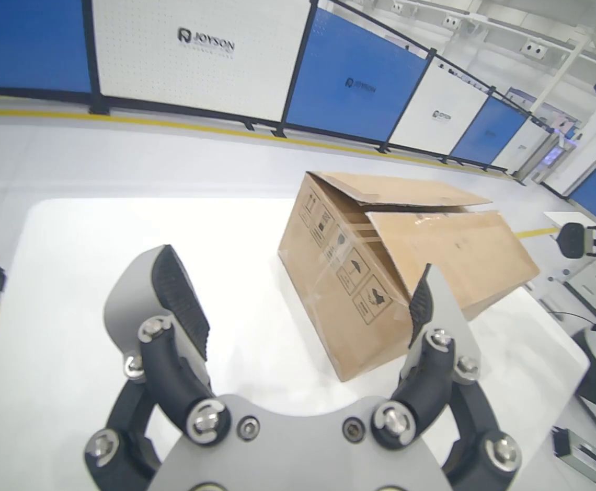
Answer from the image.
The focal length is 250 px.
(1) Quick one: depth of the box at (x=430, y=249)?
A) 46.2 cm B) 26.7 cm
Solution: B
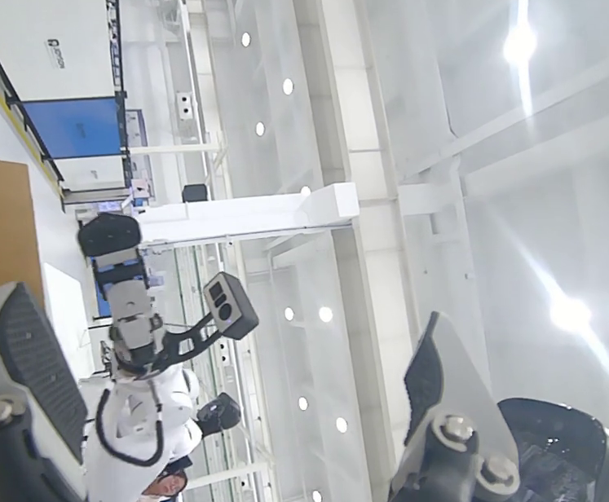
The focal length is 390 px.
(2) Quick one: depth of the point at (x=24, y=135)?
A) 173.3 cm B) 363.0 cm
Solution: B
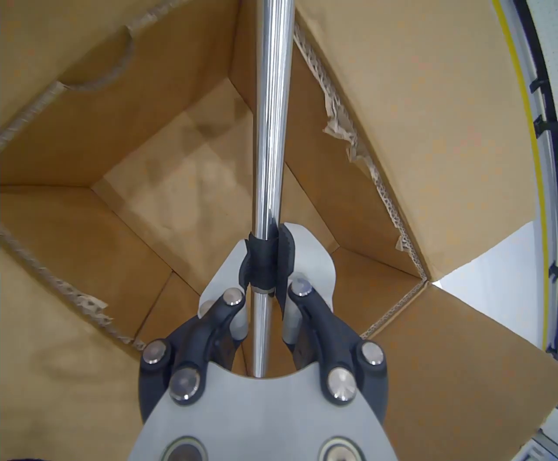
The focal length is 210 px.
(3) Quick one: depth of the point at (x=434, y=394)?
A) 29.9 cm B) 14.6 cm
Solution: B
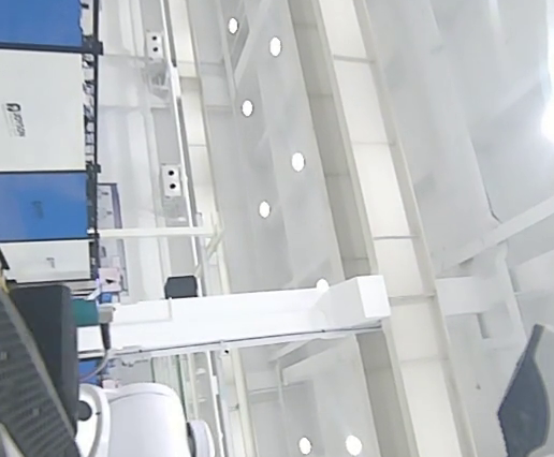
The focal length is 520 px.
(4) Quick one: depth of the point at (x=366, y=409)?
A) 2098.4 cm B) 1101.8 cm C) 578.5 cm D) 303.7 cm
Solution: C
